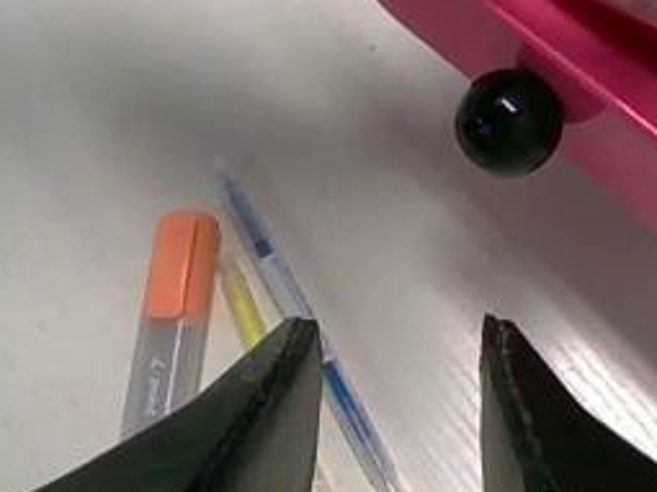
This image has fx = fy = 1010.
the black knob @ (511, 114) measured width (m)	0.029
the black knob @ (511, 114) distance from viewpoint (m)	0.276
